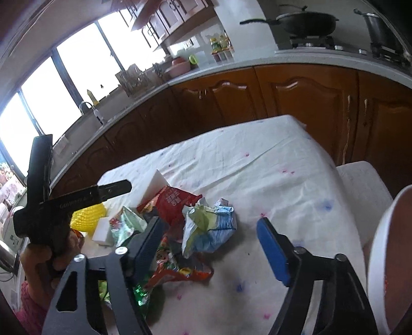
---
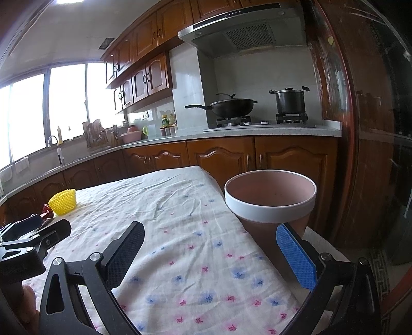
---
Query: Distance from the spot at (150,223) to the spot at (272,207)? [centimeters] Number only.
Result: 22.1
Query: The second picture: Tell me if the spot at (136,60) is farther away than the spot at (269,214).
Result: Yes.
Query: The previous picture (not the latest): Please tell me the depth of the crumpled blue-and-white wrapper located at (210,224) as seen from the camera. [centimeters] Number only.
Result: 16.1
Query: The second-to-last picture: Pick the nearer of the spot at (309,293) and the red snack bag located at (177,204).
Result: spot at (309,293)
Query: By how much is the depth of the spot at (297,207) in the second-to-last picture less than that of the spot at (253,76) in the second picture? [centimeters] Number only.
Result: 95.8
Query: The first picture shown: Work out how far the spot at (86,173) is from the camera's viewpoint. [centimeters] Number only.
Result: 102.5
